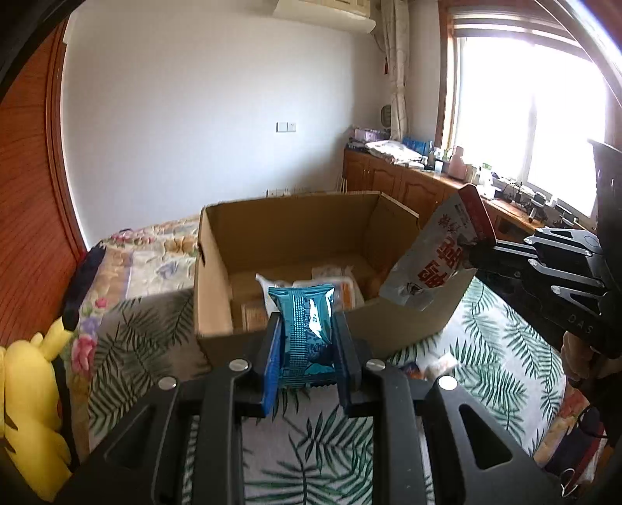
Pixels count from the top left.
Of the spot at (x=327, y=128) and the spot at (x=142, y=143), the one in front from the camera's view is the spot at (x=142, y=143).
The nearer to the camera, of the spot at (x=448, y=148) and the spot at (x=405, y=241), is the spot at (x=405, y=241).
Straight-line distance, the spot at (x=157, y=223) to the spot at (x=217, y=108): one hundred five centimetres.
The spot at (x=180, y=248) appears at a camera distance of eighty-nine centimetres.
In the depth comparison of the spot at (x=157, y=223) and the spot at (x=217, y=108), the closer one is the spot at (x=217, y=108).
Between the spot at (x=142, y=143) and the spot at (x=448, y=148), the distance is two hundred thirty-seven centimetres.
